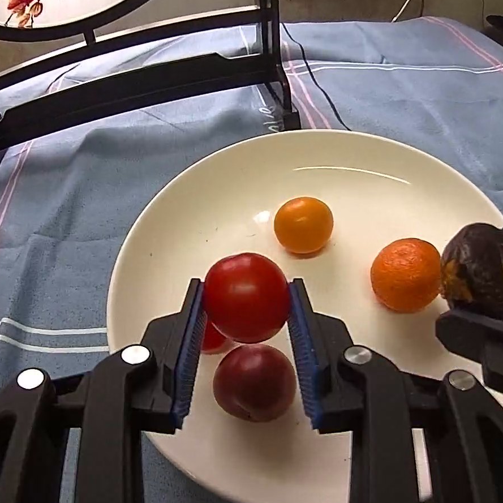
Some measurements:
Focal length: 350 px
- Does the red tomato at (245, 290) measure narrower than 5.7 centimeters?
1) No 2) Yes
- 2)
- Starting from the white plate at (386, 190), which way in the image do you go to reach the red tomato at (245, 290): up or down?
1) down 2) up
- 1)
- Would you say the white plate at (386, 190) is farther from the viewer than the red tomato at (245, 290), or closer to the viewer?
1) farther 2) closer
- 1)
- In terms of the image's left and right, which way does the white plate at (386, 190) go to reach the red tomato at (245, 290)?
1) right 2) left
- 2)
